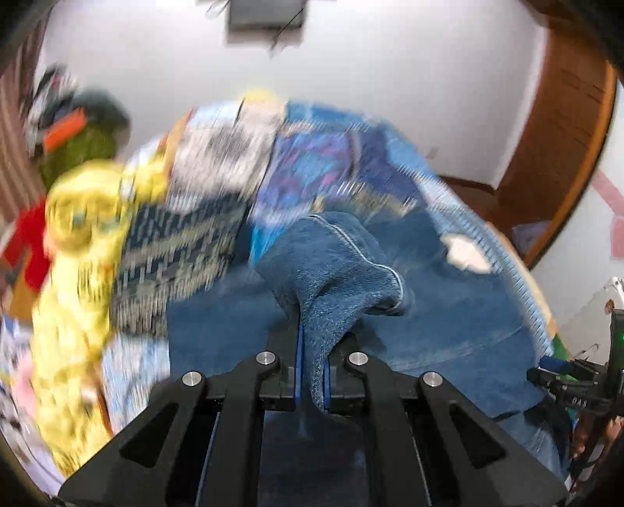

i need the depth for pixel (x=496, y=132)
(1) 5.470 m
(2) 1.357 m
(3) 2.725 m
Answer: 2
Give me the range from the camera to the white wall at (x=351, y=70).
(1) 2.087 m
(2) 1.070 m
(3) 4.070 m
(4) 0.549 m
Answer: 2
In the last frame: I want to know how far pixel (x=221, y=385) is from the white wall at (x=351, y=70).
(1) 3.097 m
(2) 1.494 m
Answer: 2
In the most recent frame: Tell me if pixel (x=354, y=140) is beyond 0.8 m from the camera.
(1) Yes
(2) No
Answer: 2
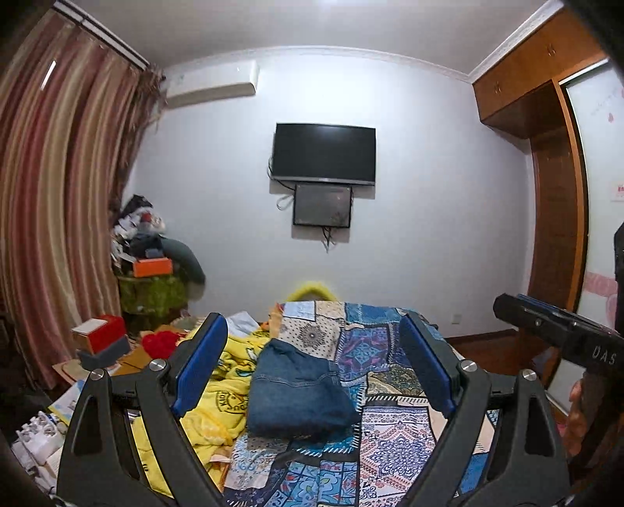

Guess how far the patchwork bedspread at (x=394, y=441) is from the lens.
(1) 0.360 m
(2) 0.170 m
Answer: 1
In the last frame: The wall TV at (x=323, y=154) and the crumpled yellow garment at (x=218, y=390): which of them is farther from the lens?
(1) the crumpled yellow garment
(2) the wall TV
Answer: 2
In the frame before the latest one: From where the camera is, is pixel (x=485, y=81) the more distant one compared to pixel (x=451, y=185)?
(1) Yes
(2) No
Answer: 2
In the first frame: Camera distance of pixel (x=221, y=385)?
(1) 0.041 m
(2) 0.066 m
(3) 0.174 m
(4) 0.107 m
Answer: 2
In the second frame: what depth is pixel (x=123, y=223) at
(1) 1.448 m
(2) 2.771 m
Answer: 1
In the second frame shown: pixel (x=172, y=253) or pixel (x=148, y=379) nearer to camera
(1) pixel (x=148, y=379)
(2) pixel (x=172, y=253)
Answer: 1
